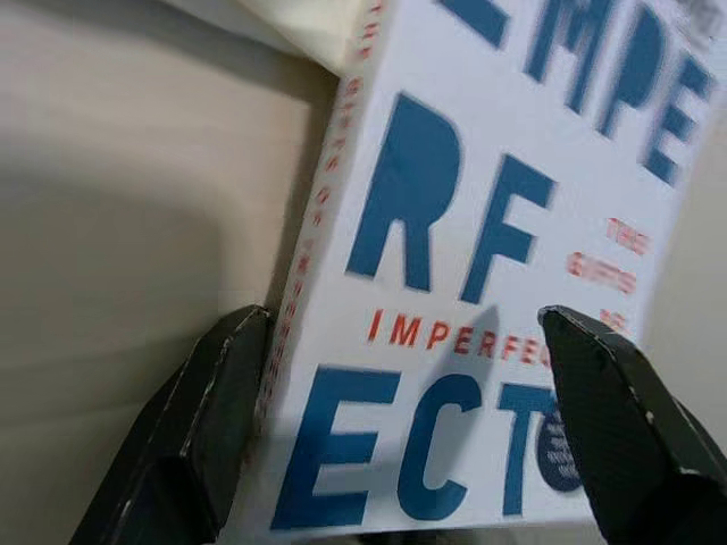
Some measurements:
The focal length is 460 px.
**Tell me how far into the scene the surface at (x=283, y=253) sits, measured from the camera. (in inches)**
4.2 inches

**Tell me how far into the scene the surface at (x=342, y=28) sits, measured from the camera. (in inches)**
3.5 inches

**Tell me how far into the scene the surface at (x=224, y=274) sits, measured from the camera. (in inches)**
3.9 inches

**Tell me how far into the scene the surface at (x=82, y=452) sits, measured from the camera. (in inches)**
3.4 inches

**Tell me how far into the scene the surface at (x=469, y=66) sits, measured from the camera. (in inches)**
4.0 inches

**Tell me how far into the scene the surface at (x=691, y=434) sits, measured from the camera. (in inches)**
2.6 inches

